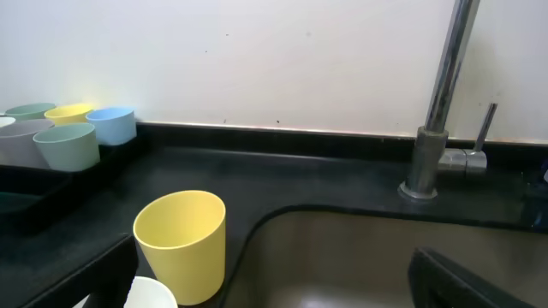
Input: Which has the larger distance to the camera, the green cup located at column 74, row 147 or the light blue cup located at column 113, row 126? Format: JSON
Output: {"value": "light blue cup"}
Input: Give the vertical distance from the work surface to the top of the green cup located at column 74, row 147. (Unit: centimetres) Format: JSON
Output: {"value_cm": 8.3}
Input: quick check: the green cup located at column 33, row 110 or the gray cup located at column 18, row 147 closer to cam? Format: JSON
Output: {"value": "gray cup"}
